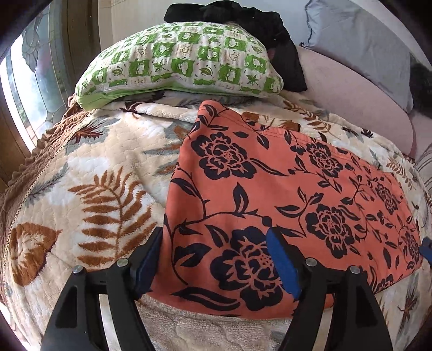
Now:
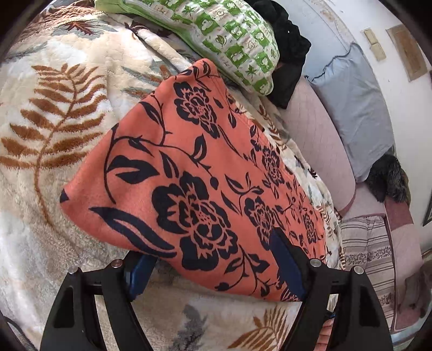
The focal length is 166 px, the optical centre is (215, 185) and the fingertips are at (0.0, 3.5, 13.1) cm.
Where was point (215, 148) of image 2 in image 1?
[255, 188]
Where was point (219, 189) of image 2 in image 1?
[274, 224]
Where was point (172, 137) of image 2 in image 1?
[211, 204]
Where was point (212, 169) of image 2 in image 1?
[260, 210]
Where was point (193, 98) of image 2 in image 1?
[214, 148]
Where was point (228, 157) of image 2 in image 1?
[272, 186]
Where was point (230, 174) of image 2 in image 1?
[281, 202]
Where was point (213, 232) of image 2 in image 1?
[274, 272]
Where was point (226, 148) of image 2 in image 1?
[267, 178]
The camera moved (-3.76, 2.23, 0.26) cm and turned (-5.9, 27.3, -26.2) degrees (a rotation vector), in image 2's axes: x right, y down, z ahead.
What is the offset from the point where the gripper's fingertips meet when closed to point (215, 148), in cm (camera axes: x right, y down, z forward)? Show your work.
Match in image 1: (255, 188)
Lens distortion: small
Corrected for the turn = (255, 188) rotated by (5.9, -27.3, 26.2) degrees = (176, 170)
Parallax in x = 176 - 215 = -39 px
Pixels from centre = 176 - 215 = -39 px
Depth = (focal length * move right - pixels from centre * move ahead) / parallax = (166 * (-3.76) - (-39) * 0.26) / (-39) = (-624.16 - (-10.14)) / (-39) = -614.02 / (-39) = 15.7 cm
Right of the camera = (x - centre x) * depth / focal length = (215 - 215) * 15.7 / 166 = 0.0 cm
Down from the camera = (y - centre y) * depth / focal length = (148 - 185) * 15.7 / 166 = -3.5 cm
Offset = (right, down, depth) - fingertips = (0.0, -3.5, 15.7) - (0.0, 3.5, 13.1) = (0.0, -7.0, 2.6) cm
Would the fingertips close on that exact spot? no
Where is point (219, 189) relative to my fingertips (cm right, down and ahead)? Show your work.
Match in image 1: (274, 224)
Lens distortion: small
Corrected for the turn = (274, 224) rotated by (5.9, -27.3, 26.2) degrees = (176, 209)
Parallax in x = 176 - 219 = -43 px
Pixels from centre = 176 - 215 = -39 px
Depth = (focal length * move right - pixels from centre * move ahead) / parallax = (166 * (-3.76) - (-39) * 0.26) / (-43) = (-624.16 - (-10.14)) / (-43) = -614.02 / (-43) = 14.3 cm
Right of the camera = (x - centre x) * depth / focal length = (219 - 215) * 14.3 / 166 = 0.3 cm
Down from the camera = (y - centre y) * depth / focal length = (189 - 185) * 14.3 / 166 = 0.3 cm
Offset = (right, down, depth) - fingertips = (0.3, 0.3, 14.3) - (0.0, 3.5, 13.1) = (0.3, -3.2, 1.2) cm
Would the fingertips close on that exact spot? no
